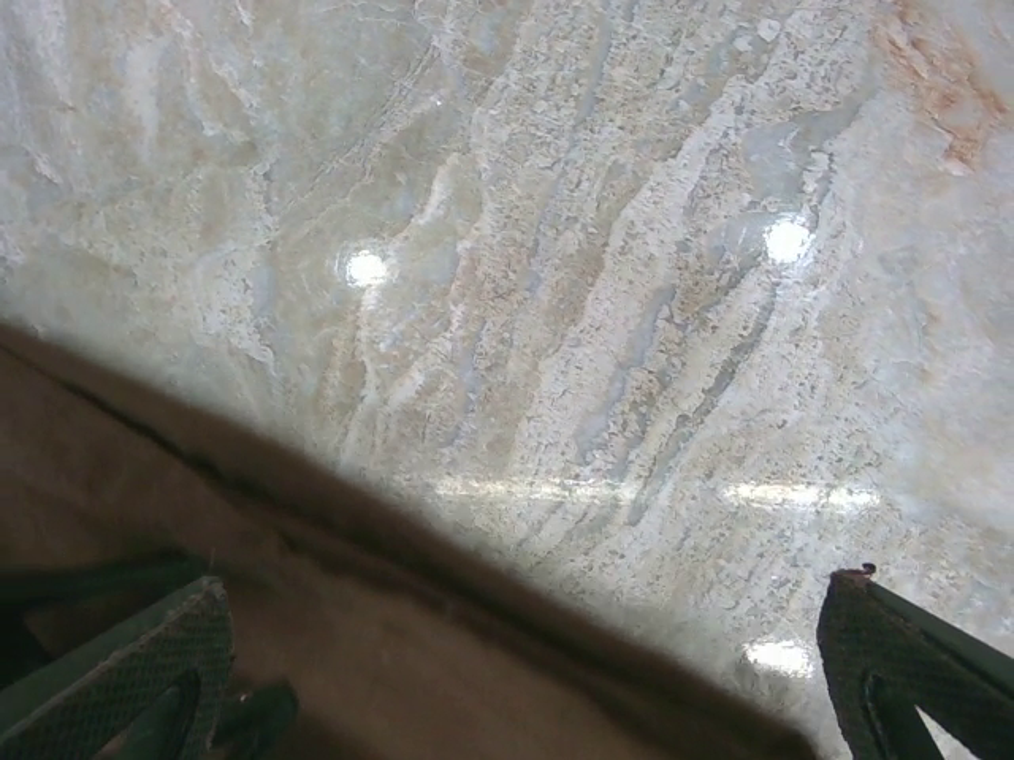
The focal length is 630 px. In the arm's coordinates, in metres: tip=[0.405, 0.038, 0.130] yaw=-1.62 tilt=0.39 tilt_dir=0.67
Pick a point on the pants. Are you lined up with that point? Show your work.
Pants: pixel (270, 618)
Where the gripper would land: (615, 428)
Gap right in the picture ≈ -0.133 m
Gap up in the picture ≈ -0.082 m
Picture right, in the arm's axes = (cos(yaw), sin(yaw)) = (cos(-1.62), sin(-1.62)) = (-0.049, -0.999)
Picture up, in the arm's axes = (-sin(yaw), cos(yaw)) = (0.999, -0.049)
Move = gap right × picture right + gap up × picture up = -0.133 × (-0.049, -0.999) + (-0.082) × (0.999, -0.049) = (-0.075, 0.137) m
Goal = tip + move = (0.405, 0.038) + (-0.075, 0.137) = (0.330, 0.175) m
Distance to move = √((-0.075)² + 0.137²) = 0.156 m
Lined up (within 0.02 m)? 0.156 ≥ 0.02, so no
